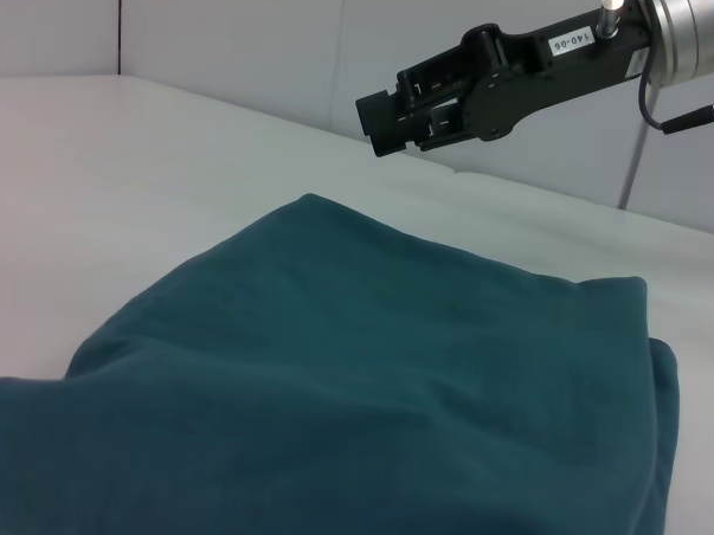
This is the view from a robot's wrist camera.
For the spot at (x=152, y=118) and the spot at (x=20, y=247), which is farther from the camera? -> The spot at (x=152, y=118) sits farther back.
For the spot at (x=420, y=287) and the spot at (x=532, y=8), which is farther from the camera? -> The spot at (x=532, y=8) sits farther back.
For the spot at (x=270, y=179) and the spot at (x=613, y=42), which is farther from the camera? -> The spot at (x=270, y=179) sits farther back.
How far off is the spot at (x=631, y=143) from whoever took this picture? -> Close to 29.2 inches.
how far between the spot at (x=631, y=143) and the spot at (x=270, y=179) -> About 14.5 inches, straight-line.
